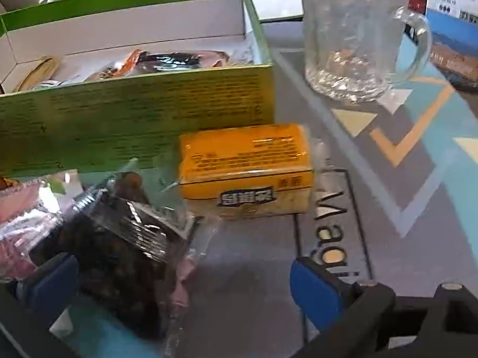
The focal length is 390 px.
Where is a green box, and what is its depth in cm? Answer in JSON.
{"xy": [91, 125], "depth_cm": 23.1}
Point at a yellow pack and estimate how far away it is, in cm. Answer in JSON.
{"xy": [242, 172], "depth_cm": 19.1}
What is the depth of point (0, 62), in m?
0.38
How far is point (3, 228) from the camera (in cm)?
19.4
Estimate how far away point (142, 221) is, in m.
0.16
